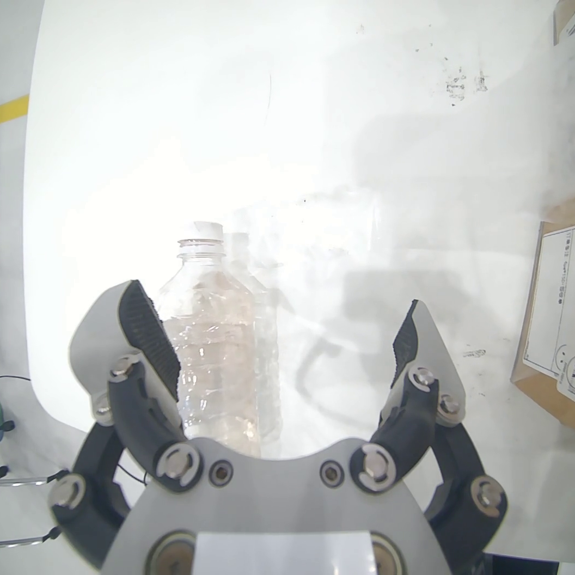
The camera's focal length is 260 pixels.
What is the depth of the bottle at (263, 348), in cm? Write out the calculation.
Physical size ≈ 16.2 cm
Opposite edges: (243, 233), (279, 435)
Apparent size = sqrt((279 - 243)^2 + (435 - 233)^2) = 205 px
Depth = focal length * physical size / apparent size = 260 * 16.2 / 205 = 20.5 cm
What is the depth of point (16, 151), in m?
1.137
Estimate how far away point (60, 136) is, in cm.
24.2
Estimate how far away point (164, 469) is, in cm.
6.1
